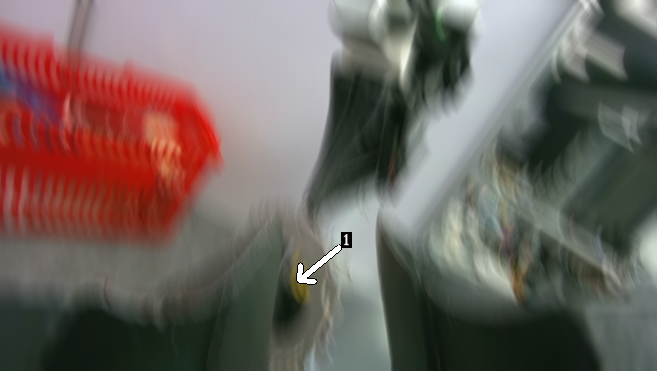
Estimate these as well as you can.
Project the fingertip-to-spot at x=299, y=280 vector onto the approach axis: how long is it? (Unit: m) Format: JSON {"estimate_m": 0.044}
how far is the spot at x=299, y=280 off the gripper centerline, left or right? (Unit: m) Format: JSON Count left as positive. {"left_m": 0.029}
